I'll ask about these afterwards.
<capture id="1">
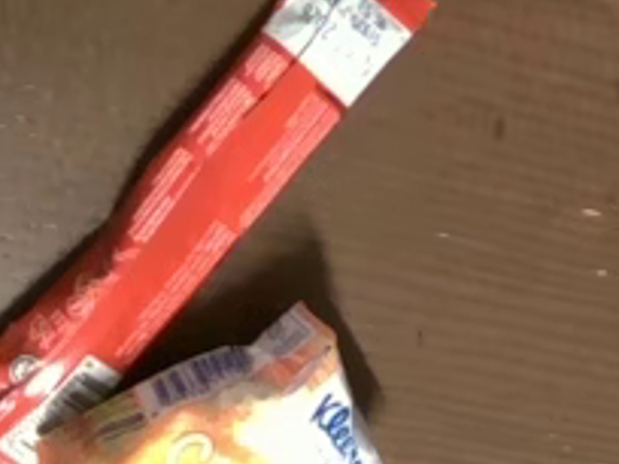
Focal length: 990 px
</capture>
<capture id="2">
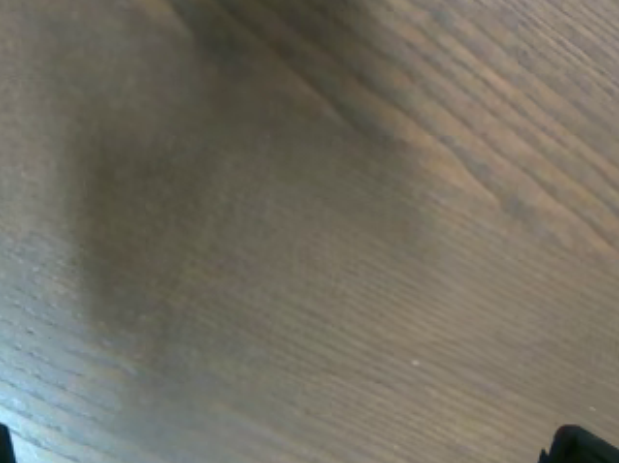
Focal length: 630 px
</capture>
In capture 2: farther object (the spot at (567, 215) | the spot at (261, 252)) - The spot at (567, 215)
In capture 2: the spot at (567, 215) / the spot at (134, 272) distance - 8in
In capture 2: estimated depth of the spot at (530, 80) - 13in
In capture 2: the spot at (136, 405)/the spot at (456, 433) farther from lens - The spot at (456, 433)
